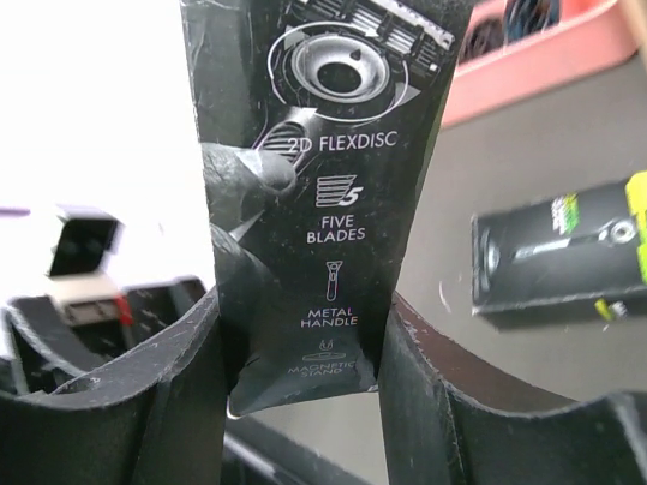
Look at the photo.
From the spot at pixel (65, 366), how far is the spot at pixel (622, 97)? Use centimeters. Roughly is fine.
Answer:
53cm
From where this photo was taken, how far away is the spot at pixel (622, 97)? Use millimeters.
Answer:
465mm
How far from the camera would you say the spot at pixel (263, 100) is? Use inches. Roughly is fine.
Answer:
3in
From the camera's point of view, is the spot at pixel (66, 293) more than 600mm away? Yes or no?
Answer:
no
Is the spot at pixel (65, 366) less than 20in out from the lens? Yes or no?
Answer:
yes
